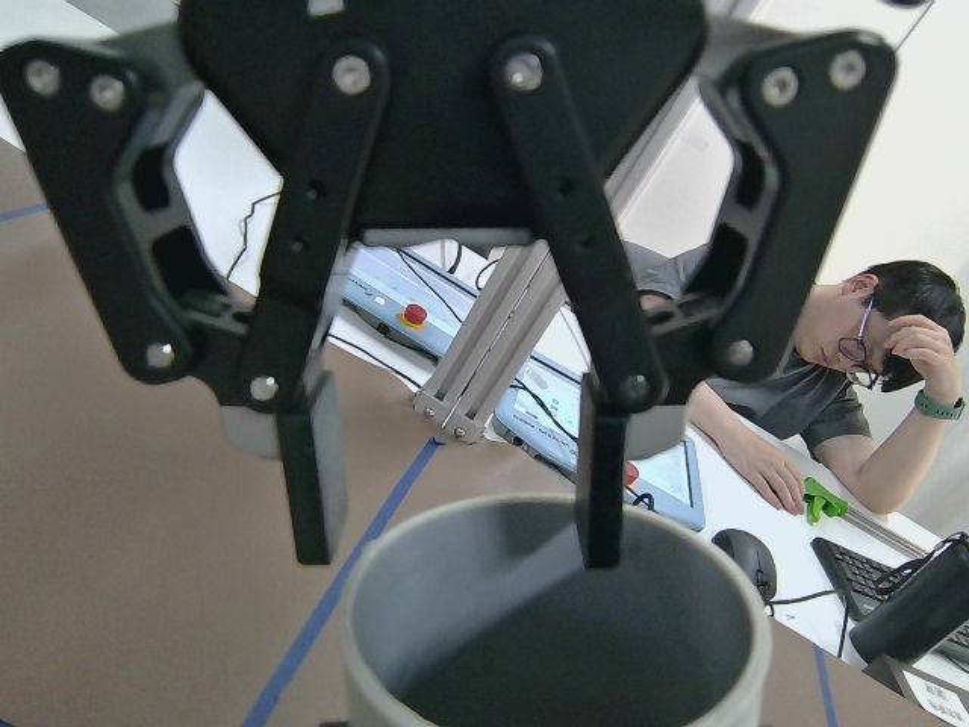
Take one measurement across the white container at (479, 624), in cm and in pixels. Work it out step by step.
Physical span ≈ 8.0 cm
Edges: (342, 610), (762, 610)
Span in pixels = 762 − 342 = 420 px
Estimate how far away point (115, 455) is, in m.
0.441
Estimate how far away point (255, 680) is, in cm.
37.2
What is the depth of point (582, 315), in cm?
11.9
